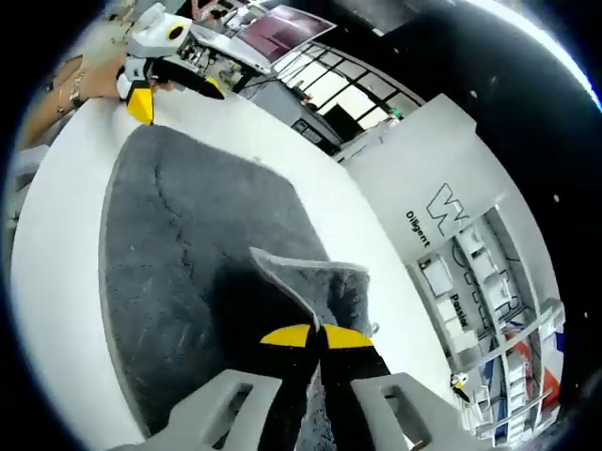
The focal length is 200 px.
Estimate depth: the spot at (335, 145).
256.3 centimetres
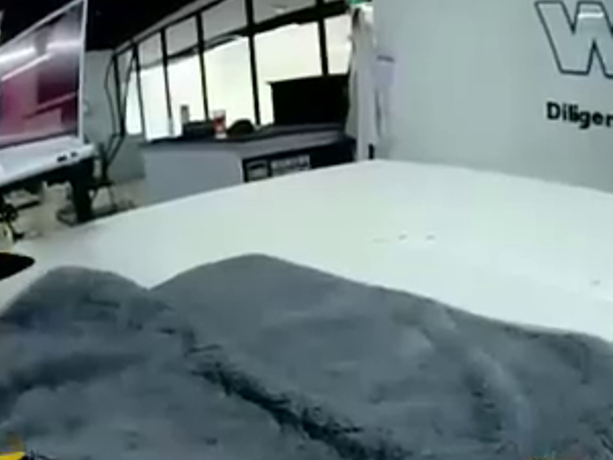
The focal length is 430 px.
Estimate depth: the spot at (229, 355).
22.5 centimetres
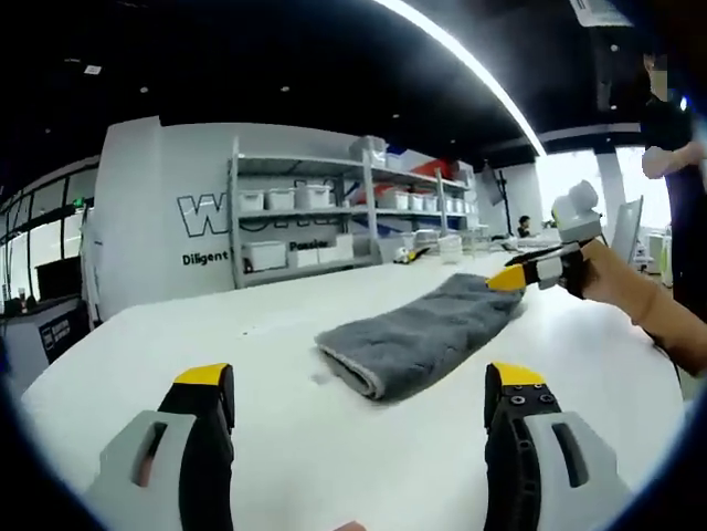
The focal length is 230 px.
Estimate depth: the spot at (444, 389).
18.6 centimetres
